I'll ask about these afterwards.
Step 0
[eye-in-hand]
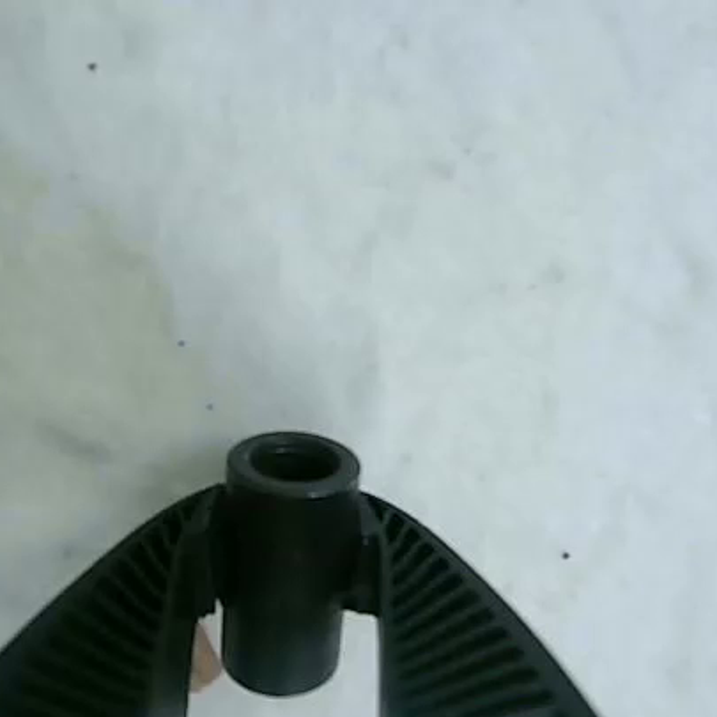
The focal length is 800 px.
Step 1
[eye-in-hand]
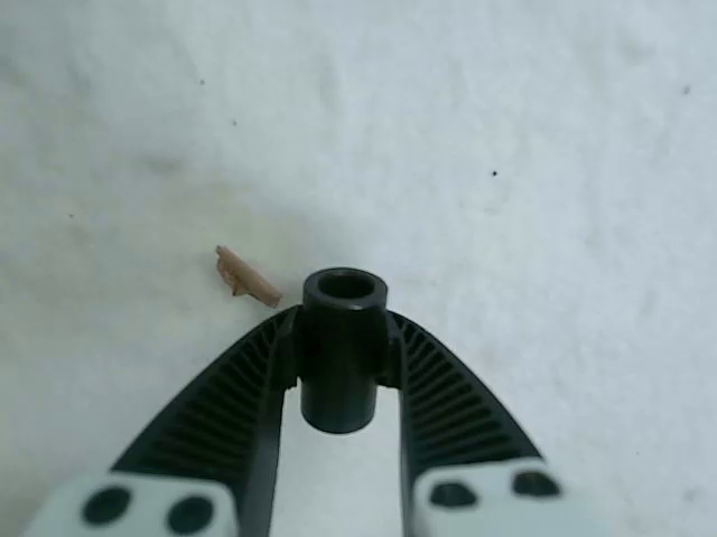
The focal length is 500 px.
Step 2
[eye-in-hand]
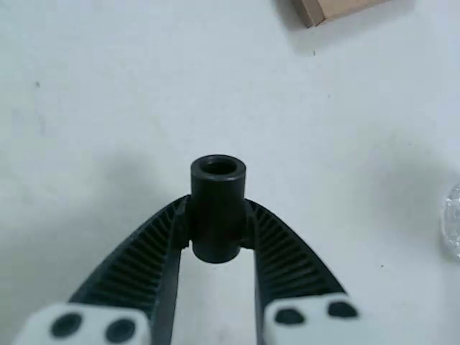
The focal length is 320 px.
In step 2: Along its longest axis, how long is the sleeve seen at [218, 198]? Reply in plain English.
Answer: Somewhere around 41mm.
